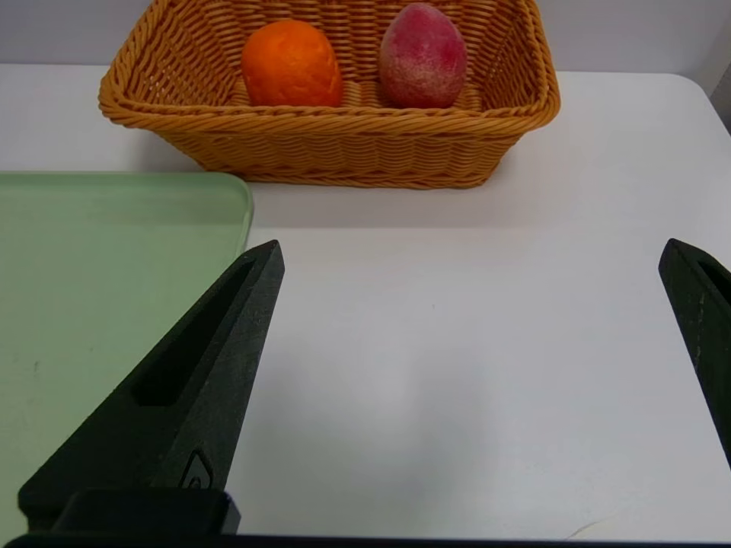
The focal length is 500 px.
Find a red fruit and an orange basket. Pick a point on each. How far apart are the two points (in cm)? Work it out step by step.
Red fruit: at (421, 50), depth ≈ 37.4 cm
Orange basket: at (364, 143), depth ≈ 33.2 cm
Gap in the image plane ≈ 9.1 cm
Depth gap = 37.4 − 33.2 = 4.2 cm
Straight-line distance = √(gap in the image plane² + depth gap²) = √(9.1² + 4.2²) = 10.0 cm
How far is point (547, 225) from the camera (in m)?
0.376
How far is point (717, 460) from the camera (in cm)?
27.2
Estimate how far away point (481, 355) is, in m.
0.307
